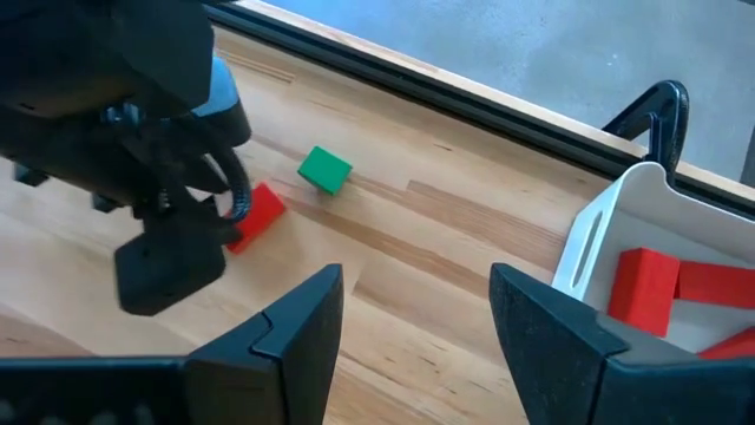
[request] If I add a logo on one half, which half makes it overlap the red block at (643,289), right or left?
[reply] Right
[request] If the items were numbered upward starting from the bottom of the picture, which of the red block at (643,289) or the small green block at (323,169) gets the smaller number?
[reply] The red block
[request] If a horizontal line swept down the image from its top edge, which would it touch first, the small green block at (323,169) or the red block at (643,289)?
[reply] The small green block
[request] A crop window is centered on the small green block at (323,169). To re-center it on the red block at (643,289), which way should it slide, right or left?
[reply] Right
